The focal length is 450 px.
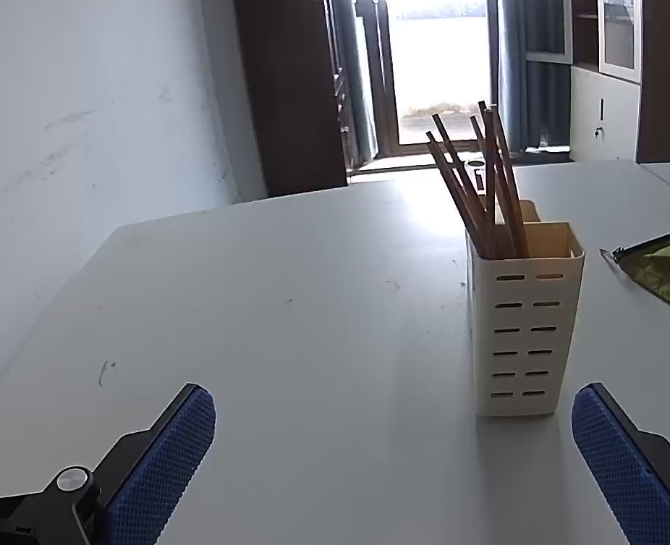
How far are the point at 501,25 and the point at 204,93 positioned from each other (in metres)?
2.107

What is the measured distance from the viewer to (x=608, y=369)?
378mm

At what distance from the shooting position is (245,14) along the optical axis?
1.856m

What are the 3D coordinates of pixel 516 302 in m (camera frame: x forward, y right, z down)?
(0.291, 0.126, 0.021)

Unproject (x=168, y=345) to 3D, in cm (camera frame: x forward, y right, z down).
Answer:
(55.0, -21.9, 9.4)

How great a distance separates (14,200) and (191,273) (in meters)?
0.392

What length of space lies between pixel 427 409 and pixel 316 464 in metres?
0.113

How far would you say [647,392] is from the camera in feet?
1.117

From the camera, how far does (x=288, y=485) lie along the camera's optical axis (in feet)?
1.154

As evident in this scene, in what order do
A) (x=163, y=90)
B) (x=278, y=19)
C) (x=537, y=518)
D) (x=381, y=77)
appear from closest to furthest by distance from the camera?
(x=537, y=518), (x=163, y=90), (x=278, y=19), (x=381, y=77)

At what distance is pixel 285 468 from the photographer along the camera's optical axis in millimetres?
368

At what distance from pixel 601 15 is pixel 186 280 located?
2523 mm

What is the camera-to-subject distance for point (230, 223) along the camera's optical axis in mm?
846

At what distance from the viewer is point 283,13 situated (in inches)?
72.64

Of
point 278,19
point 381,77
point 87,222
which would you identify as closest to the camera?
point 87,222

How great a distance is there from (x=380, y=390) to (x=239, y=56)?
1.957 m

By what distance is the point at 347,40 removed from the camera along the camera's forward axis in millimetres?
2651

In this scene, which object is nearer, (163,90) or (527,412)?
(527,412)

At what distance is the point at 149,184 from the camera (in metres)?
1.176

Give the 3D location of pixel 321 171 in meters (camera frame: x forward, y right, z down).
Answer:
(2.293, -0.075, -0.525)

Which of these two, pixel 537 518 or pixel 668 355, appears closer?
pixel 537 518

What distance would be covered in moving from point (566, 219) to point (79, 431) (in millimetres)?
754

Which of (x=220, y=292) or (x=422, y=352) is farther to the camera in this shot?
(x=220, y=292)
